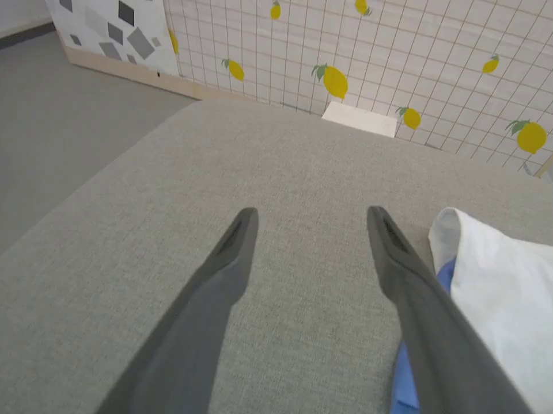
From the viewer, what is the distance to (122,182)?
1.053 ft

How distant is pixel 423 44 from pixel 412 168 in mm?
551

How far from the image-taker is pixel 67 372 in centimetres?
20.0

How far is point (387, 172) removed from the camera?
0.338 metres

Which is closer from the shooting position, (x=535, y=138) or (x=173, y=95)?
(x=535, y=138)

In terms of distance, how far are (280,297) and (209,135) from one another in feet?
0.816

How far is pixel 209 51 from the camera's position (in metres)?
0.943

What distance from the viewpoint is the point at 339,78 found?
2.754ft

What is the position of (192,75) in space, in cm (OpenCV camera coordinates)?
(-30.5, -48.1, 103.6)

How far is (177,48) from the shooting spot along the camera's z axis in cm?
98.1

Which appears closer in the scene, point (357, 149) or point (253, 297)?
point (253, 297)

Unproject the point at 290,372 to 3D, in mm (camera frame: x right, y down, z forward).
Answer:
(9, 112, 195)

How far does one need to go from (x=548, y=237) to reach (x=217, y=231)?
34.8cm

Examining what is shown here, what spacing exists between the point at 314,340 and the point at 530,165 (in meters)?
0.965

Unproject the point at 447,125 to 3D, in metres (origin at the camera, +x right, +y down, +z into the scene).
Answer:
(0.514, -0.249, 0.807)

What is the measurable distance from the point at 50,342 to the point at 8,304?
0.189 feet

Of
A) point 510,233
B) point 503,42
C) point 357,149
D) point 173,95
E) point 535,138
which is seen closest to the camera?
point 510,233

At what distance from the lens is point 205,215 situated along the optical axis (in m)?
0.285

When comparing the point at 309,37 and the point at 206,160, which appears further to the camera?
the point at 309,37

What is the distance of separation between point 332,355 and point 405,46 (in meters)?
0.799

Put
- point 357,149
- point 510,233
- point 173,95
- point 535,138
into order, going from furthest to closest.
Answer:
point 173,95
point 535,138
point 357,149
point 510,233

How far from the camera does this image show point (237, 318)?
218 mm

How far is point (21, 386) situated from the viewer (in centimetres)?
19.5
